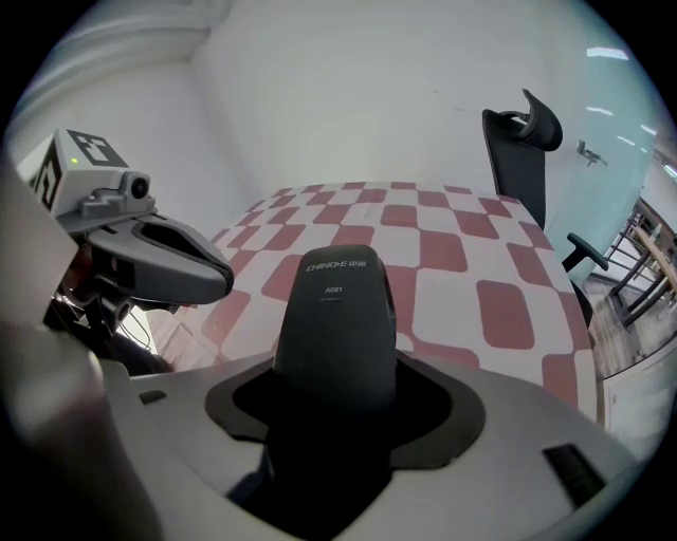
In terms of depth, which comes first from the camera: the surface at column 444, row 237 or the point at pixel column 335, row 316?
The point at pixel column 335, row 316
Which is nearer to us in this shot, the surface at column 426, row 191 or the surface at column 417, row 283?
The surface at column 417, row 283
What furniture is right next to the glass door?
Chair
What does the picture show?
A gripper holds a dark rectangular device over a checkered tablecloth, with another gripper on the left and an office chair near a glass door on the right.
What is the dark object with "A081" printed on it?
It is a dark, rounded rectangular device or case labelled CHINOE.
